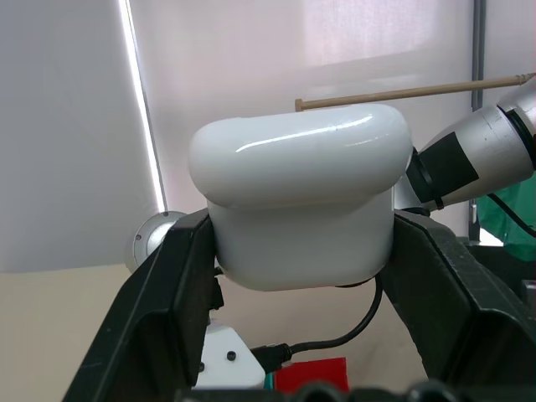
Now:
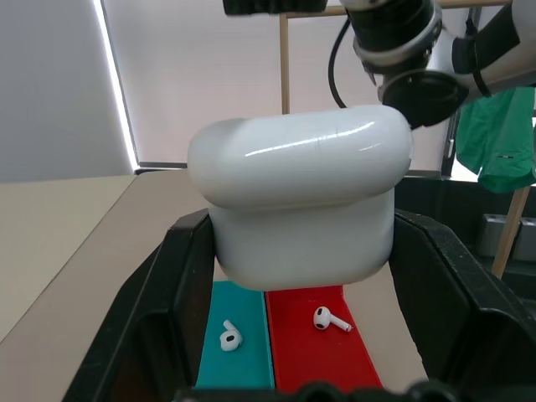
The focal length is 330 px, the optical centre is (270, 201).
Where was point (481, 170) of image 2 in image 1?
[505, 236]
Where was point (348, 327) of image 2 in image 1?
out of view
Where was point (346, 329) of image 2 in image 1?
out of view
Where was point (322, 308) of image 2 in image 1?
hidden
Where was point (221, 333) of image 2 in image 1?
out of view
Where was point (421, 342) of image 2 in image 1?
on the gripper
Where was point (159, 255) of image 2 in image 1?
on the gripper
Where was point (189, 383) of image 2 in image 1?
on the gripper
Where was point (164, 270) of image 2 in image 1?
on the gripper
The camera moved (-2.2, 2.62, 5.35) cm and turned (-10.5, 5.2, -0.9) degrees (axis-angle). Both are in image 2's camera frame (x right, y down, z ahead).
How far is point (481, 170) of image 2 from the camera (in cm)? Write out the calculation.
Match in image 1: (505, 236)
Lens distortion: small
With the camera's turn undone = (505, 236) rotated by (10.5, -5.2, 0.9) degrees = (462, 178)
Shift in x = 462 - 481 = -19 px
Pixels from centre = 462 - 270 = 192 px
Depth = (focal length * move right - pixels from centre * move ahead) / shift = (330 * (-2.2) - 192 * 5.35) / (-19) = (-726 - 1027.2) / (-19) = -1753.2 / (-19) = 92.3 cm
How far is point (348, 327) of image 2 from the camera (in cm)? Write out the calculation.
Match in image 1: out of view, so can't triangulate
Estimated depth ~ 27.4 cm
